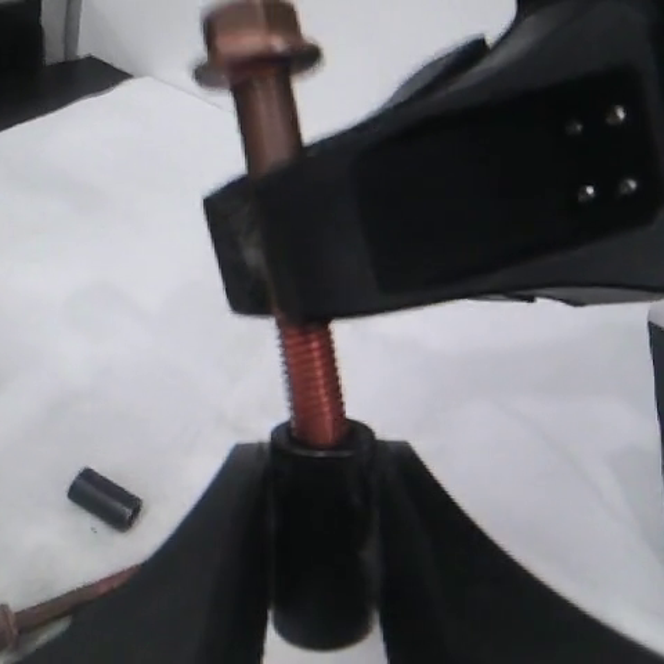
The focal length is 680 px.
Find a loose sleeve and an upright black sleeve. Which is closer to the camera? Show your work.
Loose sleeve: at (103, 498), depth ~ 33.5 cm
Upright black sleeve: at (320, 574), depth ~ 10.0 cm
Comparison: 10.0 < 33.5
Answer: upright black sleeve
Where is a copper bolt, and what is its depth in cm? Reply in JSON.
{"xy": [262, 83], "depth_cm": 9.5}
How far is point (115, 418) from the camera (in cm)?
38.9
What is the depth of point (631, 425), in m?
0.520
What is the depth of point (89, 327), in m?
0.439
